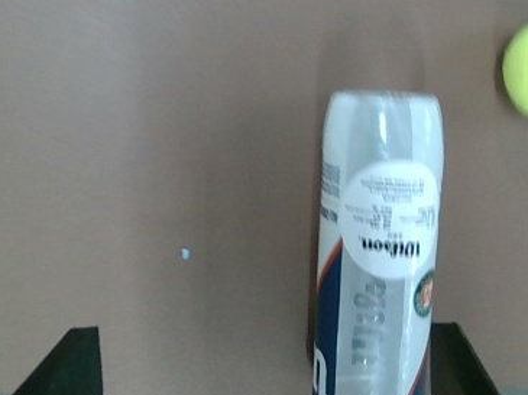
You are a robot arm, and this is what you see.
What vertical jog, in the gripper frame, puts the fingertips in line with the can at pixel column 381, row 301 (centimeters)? 6.0 cm down
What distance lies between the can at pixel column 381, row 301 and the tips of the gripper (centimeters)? about 18.0 cm
